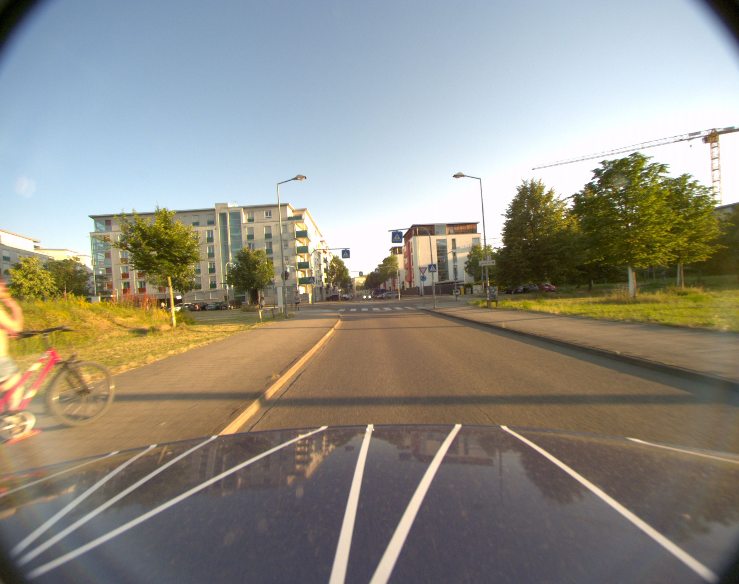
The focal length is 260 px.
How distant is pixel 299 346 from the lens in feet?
25.2

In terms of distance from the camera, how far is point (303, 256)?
50.5m

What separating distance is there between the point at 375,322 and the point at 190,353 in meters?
8.50

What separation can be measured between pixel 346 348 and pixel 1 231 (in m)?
86.9

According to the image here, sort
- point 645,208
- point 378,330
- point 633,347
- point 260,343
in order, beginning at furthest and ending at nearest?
1. point 645,208
2. point 378,330
3. point 260,343
4. point 633,347

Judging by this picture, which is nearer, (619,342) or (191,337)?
(619,342)

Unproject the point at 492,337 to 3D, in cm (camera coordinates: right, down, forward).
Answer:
(407, 142, 866)

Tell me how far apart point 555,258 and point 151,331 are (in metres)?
26.8

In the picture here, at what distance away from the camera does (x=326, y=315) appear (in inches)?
684

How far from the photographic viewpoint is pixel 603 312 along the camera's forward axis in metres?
11.1

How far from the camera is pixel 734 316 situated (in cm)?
841

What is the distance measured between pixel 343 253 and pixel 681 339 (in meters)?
23.0

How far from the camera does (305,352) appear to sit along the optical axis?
7.02 m

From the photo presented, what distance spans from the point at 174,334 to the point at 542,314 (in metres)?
16.2

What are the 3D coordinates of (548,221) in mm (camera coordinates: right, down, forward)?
(14472, -6010, 21213)

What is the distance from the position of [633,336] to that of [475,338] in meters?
3.90

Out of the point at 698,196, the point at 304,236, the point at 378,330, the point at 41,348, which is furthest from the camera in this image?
the point at 304,236

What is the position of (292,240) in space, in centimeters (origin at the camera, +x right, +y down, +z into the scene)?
(-1434, -992, 4720)

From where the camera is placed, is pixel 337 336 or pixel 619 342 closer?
pixel 619 342

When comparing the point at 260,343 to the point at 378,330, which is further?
the point at 378,330

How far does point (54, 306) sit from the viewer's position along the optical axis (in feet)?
36.8

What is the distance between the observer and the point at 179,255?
10.6 m

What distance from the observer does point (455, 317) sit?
1370cm
